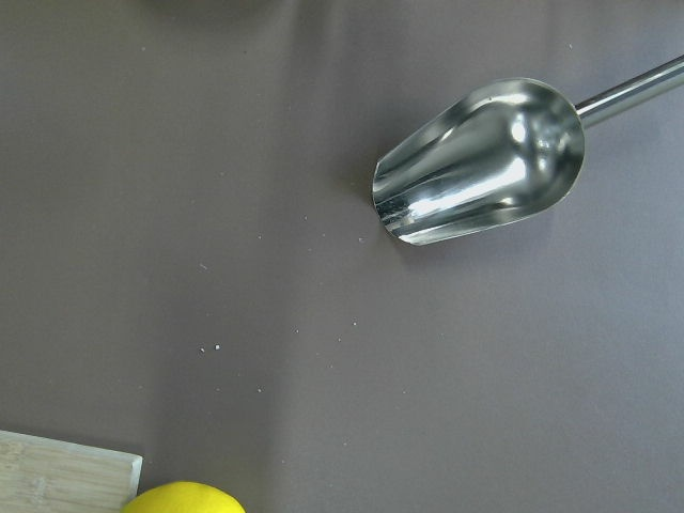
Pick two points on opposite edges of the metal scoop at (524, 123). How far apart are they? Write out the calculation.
Physical size: about 9.2 cm
Edges: (504, 80), (560, 199)
Size in the image = sqrt((560 - 504)^2 + (199 - 80)^2) = 132 px
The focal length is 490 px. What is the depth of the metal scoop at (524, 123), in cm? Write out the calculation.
Depth = focal length * physical size / size in the image = 490 * 9.2 / 132 = 34.2 cm
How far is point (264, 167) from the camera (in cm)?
37.8
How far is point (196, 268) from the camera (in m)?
0.37
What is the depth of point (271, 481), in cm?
36.0
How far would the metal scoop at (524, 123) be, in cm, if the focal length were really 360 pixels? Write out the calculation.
Depth = focal length * physical size / size in the image = 360 * 9.2 / 132 = 25.1 cm
